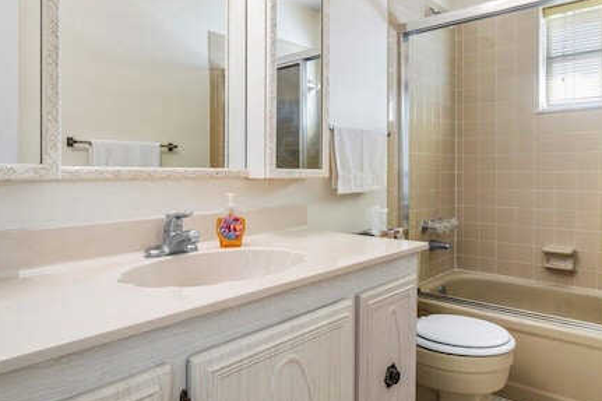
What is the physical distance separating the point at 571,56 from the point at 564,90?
215 millimetres

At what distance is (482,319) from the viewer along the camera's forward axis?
6.64 feet

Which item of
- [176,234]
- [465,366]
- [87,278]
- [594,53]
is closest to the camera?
[87,278]

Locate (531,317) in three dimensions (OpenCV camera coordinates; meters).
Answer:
(1.08, 0.55, 1.91)

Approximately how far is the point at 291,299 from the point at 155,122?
74 centimetres

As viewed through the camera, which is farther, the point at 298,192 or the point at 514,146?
the point at 514,146

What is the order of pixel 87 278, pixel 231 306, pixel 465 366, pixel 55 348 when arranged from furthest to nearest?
1. pixel 465 366
2. pixel 87 278
3. pixel 231 306
4. pixel 55 348

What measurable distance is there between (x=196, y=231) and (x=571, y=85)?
8.00 feet

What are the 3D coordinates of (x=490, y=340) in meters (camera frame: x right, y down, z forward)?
(0.75, 0.55, 1.63)

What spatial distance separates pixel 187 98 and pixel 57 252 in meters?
0.60

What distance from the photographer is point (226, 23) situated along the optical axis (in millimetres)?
1524

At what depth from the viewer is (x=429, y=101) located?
267 cm

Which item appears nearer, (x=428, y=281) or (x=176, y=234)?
(x=176, y=234)

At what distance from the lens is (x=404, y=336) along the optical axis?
140 cm

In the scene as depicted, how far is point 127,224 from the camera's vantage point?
1297 millimetres

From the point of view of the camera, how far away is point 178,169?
55.3 inches

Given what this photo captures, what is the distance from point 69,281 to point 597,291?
2648 mm

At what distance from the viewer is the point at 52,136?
1.13m

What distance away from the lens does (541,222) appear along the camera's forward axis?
2.59m

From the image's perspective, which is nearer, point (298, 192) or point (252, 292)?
point (252, 292)

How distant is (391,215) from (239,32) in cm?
132

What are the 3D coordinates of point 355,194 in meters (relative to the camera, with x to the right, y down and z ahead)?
(0.28, -0.03, 2.08)

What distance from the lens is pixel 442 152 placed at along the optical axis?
2.82 m
